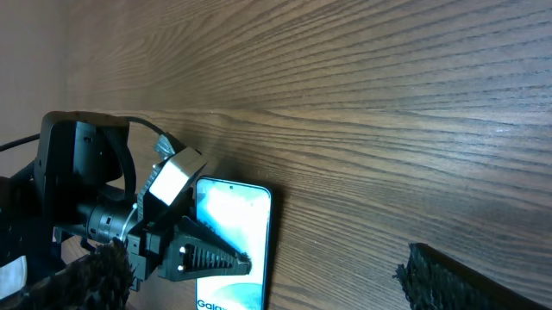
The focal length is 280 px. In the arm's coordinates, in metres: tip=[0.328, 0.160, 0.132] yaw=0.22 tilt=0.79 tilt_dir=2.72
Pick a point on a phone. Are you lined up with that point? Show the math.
Phone: pixel (233, 202)
Where the gripper would land if it went straight down: (395, 203)
Offset right in the picture ≈ -0.139 m
Offset up in the picture ≈ -0.010 m
Picture right, in the arm's axes = (cos(yaw), sin(yaw)) = (cos(0.22), sin(0.22)) = (0.976, 0.218)
Picture up, in the arm's axes = (-sin(yaw), cos(yaw)) = (-0.218, 0.976)
Move = offset right × picture right + offset up × picture up = -0.139 × (0.976, 0.218) + (-0.010) × (-0.218, 0.976) = (-0.133, -0.040) m
New position = tip + move = (0.328, 0.160) + (-0.133, -0.040) = (0.195, 0.120) m
Length of the move = √((-0.133)² + (-0.040)²) = 0.139 m
Lined up (within 0.02 m)? 0.139 ≥ 0.02, so no
